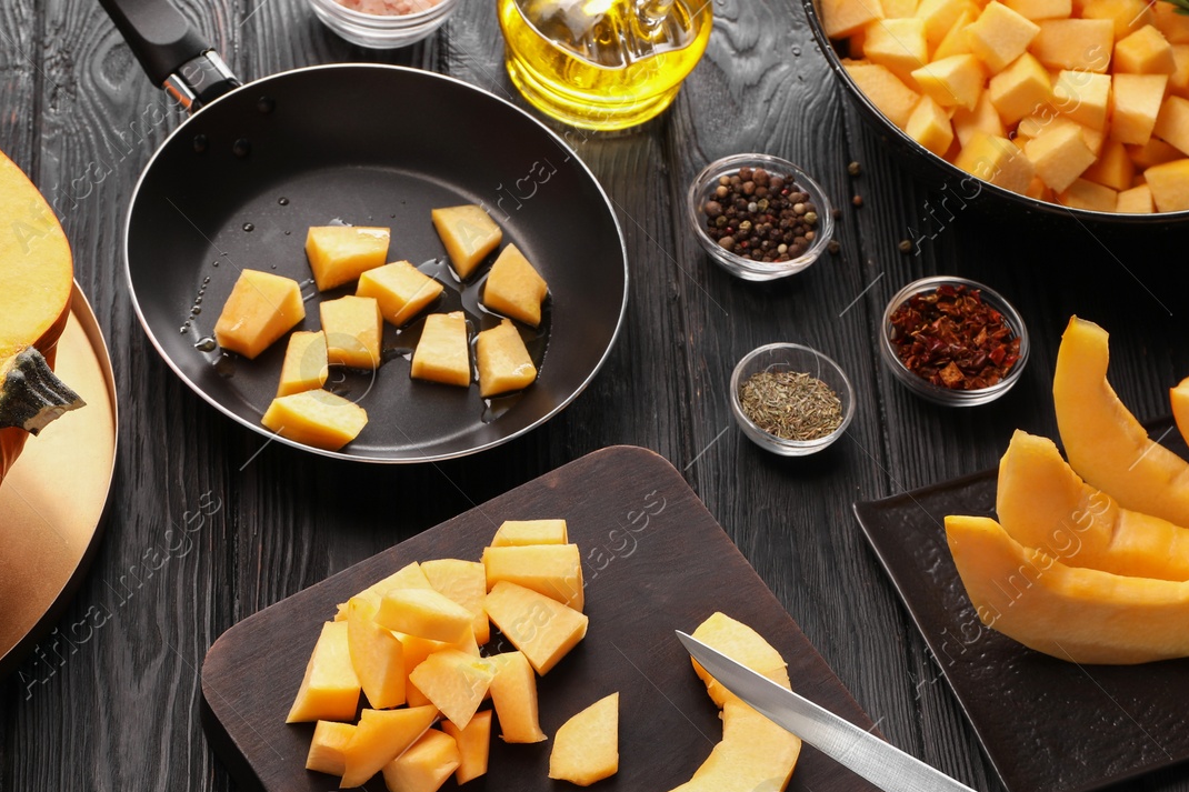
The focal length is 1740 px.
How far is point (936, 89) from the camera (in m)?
0.807
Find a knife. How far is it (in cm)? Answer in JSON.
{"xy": [918, 784], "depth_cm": 69.0}
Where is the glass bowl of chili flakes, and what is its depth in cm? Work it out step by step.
Location: (953, 341)
Edge pixels: (882, 317), (1027, 364)
Span in pixels = √((1027 − 882)² + (364 − 317)²) = 152 px
True span ≈ 7.2 cm
Distance from the camera = focal length × true span / span in pixels = 1740 × 7.2 / 152 = 82.4 cm
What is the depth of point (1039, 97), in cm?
80.6
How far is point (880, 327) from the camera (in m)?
0.844
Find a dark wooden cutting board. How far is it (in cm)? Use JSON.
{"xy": [616, 654], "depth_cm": 76.2}
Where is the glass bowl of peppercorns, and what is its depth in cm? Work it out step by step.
Location: (760, 216)
Edge pixels: (690, 187), (829, 242)
Span in pixels = √((829 − 690)² + (242 − 187)²) = 149 px
True span ≈ 7.3 cm
Distance from the camera = focal length × true span / span in pixels = 1740 × 7.3 / 149 = 85.2 cm
